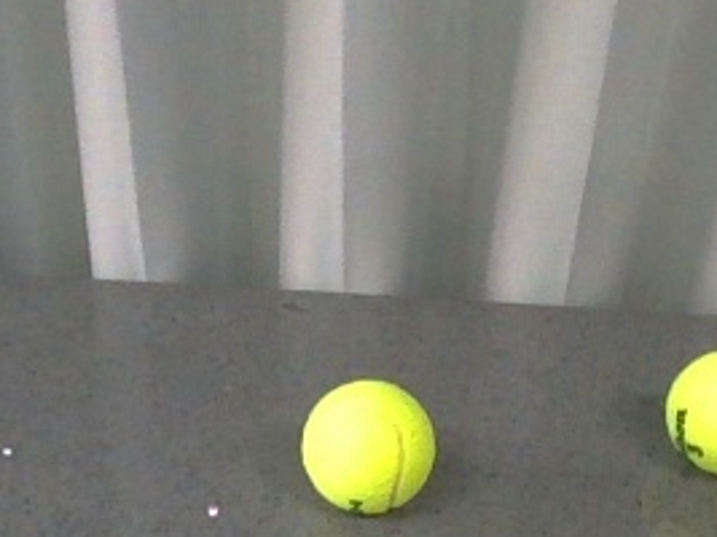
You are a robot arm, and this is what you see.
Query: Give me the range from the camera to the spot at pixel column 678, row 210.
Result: ~73.2 cm
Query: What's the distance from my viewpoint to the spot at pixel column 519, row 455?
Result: ~59.7 cm
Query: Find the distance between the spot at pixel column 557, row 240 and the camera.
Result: ~72.4 cm
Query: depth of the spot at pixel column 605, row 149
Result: ~70.0 cm
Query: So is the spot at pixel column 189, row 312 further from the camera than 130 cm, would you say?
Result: Nope
